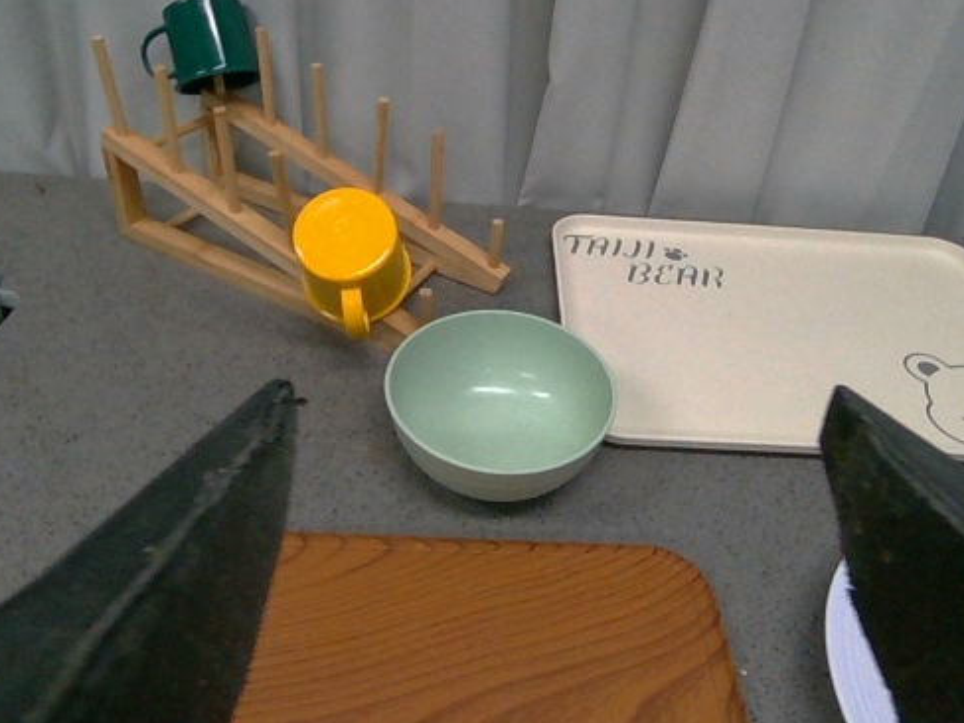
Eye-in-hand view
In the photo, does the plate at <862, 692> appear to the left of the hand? No
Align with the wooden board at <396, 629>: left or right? Left
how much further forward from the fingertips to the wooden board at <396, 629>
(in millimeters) Approximately 161 millimeters
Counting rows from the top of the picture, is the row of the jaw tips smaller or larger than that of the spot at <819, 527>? Smaller
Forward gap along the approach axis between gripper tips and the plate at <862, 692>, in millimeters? Approximately 125 millimeters
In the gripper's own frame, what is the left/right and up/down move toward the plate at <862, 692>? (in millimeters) 160 millimeters to the right, 270 millimeters down
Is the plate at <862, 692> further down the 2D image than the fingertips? Yes
